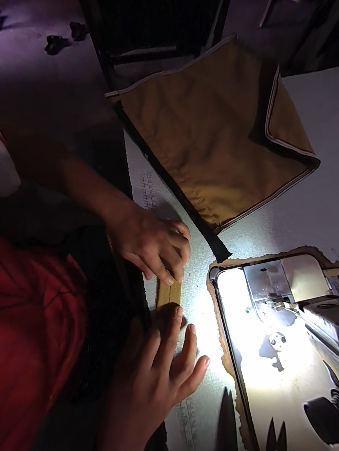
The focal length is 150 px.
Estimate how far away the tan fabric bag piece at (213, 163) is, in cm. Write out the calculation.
Endpoints: (111, 92), (228, 258)
Actual size ~ 40.0 cm
Apparent size = sqrt((228 - 111)**2 + (258 - 92)**2) = 203 px
Depth = focal length * actual size / apparent size = 150 * 40.0 / 203 = 29.6 cm
